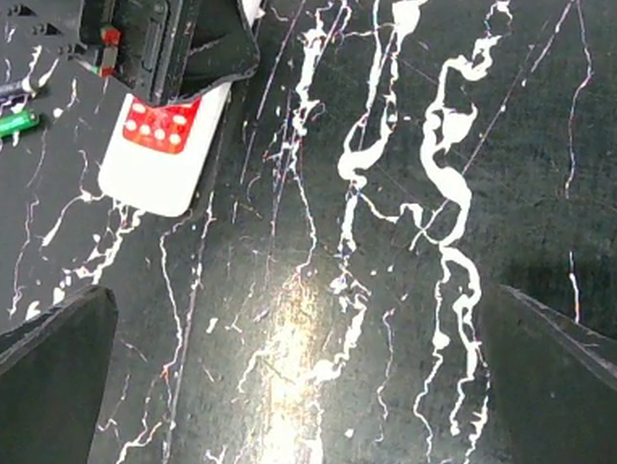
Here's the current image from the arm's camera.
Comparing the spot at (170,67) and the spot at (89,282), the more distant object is the spot at (89,282).
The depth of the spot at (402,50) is 30.6 centimeters.
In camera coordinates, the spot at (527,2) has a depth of 28.9 centimeters.
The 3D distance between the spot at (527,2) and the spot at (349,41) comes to 8.5 centimeters.
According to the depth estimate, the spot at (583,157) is 27.2 centimeters from the camera.
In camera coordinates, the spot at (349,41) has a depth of 31.6 centimeters.
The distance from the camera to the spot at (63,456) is 11.8 centimeters.
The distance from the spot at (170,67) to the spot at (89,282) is 15.4 centimeters.
